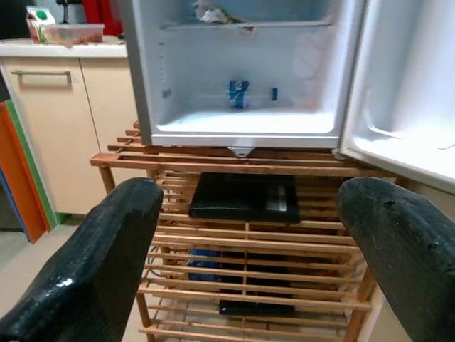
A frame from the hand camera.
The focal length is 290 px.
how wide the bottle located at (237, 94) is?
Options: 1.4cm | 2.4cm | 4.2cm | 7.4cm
4.2cm

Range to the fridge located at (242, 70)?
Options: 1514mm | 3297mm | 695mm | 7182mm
695mm

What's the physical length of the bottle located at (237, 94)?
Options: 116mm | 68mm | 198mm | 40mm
68mm

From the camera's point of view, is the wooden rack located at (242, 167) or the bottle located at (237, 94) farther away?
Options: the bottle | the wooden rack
the bottle

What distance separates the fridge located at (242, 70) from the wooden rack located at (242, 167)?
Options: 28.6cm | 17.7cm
28.6cm

